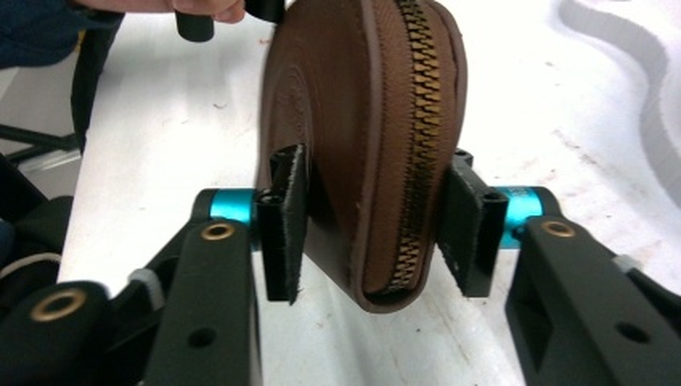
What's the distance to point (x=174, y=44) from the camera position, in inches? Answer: It's about 12.6in away.
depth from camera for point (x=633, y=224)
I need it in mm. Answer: Estimated at 137mm.
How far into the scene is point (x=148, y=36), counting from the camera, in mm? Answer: 341mm or so.
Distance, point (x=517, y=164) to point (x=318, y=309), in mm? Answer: 114mm or so.
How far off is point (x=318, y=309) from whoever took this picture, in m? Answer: The depth is 0.141m.
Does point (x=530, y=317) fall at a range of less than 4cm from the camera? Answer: no
